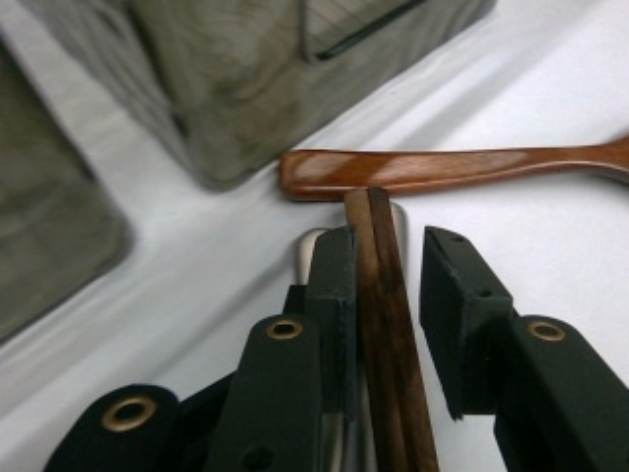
> What is the distance between the camera and the brown wooden spoon at (525, 164)? Give it in millimeters. Just the number.
129
> Between point (344, 81) and the brown wooden spoon at (525, 164), what's the distance? Give it in millimeters. Just the number.
63
> For this image, determine the depth of point (344, 81). Give it in millimeters. Just the number.
134
> What distance is there between point (46, 349) and point (203, 425)? Give it in millimeters. Just the number.
73
> Depth comparison between point (34, 392) and point (297, 130): which is farther?
point (297, 130)
> Which is the closer of the two, point (203, 425) or point (170, 118)?
point (203, 425)
> Estimate the camera's range to point (506, 20). Give it in millimeters. Just the number.
173
